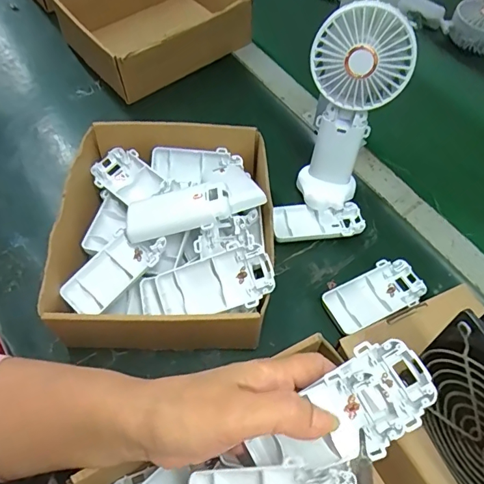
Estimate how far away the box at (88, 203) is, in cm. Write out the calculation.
Opposite edges: (49, 237), (274, 237)
Actual span ≈ 21.0 cm
Span in pixels = 274 - 49 = 225 px
Focal length ≈ 440 px
Distance from the camera = focal length × actual span / span in pixels = 440 × 21.0 / 225 = 41.1 cm
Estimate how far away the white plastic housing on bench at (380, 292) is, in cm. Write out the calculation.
Opposite edges: (330, 317), (416, 274)
Actual span ≈ 9.2 cm
Span in pixels = √((416 - 330)² + (317 - 274)²) = 96 px
Distance from the camera = focal length × actual span / span in pixels = 440 × 9.2 / 96 = 42.2 cm
